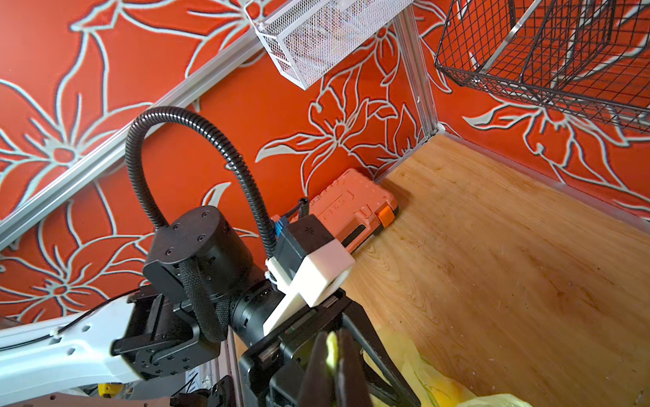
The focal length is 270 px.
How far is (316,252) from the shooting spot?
187 mm

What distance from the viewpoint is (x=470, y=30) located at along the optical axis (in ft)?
1.57

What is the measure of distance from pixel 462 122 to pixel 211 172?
612 millimetres

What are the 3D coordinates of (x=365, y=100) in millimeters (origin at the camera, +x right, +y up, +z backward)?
(103, 243, -668)

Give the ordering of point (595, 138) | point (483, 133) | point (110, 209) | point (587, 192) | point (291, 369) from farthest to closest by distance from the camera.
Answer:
point (483, 133) > point (110, 209) > point (587, 192) > point (595, 138) > point (291, 369)

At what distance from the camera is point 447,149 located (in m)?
0.68

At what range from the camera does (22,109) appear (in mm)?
434

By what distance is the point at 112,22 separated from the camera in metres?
0.42

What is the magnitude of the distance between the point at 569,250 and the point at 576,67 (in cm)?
26.2

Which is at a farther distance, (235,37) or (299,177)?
(299,177)

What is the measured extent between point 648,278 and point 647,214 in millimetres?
106

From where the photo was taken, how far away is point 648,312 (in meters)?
0.34

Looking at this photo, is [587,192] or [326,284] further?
[587,192]

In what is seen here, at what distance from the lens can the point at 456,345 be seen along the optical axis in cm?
43.0

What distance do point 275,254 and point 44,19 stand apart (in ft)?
1.64

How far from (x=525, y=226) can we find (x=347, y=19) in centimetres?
45.6

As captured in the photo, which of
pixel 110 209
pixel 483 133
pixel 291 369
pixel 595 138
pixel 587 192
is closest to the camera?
pixel 291 369

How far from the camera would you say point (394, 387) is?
0.18 meters

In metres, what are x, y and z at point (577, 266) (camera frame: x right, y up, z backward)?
(0.394, -0.090, -0.409)

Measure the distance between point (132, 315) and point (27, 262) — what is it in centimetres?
46.6

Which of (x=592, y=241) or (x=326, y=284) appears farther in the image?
(x=592, y=241)

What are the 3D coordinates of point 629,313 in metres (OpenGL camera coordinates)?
(0.409, -0.137, -0.353)

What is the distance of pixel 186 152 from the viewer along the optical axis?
563mm
